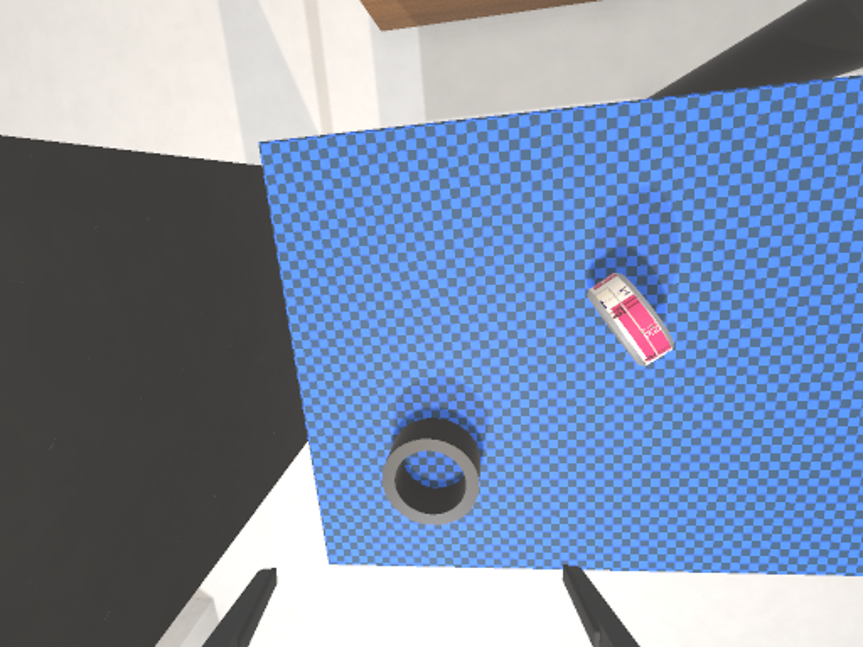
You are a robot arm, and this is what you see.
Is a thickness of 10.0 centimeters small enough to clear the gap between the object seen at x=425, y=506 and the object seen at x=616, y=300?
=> Yes
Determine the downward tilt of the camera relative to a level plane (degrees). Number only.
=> 73
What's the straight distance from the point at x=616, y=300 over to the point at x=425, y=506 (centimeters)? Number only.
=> 29.8
